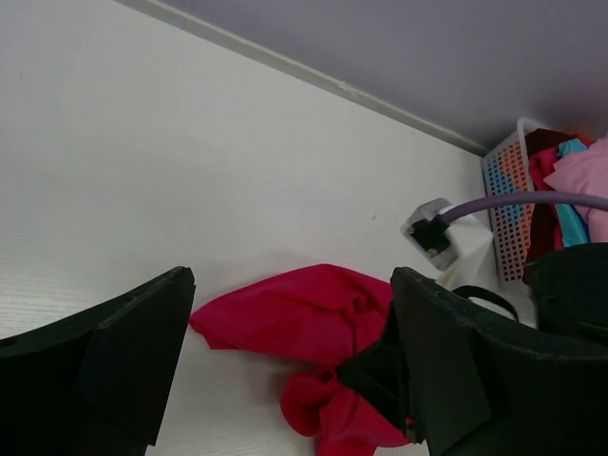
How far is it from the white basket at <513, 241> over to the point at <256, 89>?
~0.502 metres
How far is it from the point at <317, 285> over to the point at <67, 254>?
~0.238 metres
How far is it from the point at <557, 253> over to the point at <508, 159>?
~0.591 metres
